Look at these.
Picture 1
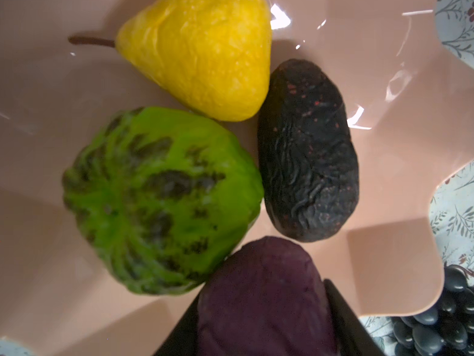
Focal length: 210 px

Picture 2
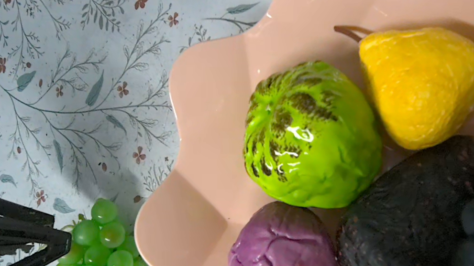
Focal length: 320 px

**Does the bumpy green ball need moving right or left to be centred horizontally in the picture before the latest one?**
Right

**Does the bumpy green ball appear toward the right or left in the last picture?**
Right

